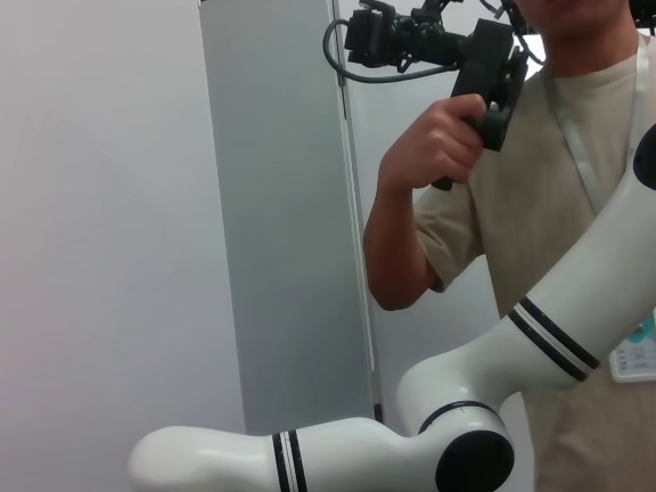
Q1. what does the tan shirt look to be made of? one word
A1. fabric

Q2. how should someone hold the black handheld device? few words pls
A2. firmly by its grip

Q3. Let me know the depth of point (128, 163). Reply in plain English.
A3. The camera is separated from point (128, 163) by 76.5 cm.

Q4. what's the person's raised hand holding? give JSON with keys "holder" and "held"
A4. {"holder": "person's raised hand", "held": "black handheld device"}

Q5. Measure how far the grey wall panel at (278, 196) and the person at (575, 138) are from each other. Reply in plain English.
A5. A string stretched from the grey wall panel at (278, 196) to the person at (575, 138) would measure 65.0 cm.

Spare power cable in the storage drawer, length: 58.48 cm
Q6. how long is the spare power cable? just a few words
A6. 58.48 cm

